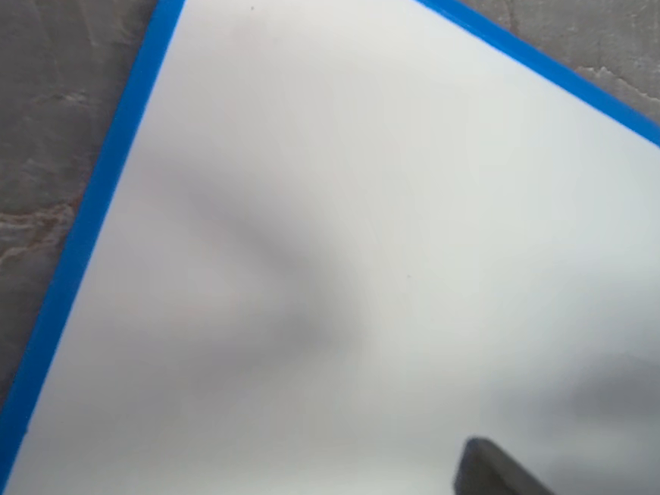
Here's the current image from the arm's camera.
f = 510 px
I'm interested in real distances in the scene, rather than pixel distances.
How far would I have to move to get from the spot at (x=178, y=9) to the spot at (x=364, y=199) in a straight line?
approx. 6.5 centimetres

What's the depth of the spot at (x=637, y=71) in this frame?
approx. 23.3 centimetres

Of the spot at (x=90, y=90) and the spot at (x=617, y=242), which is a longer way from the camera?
the spot at (x=617, y=242)

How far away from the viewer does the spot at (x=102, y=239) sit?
approx. 10.0 centimetres

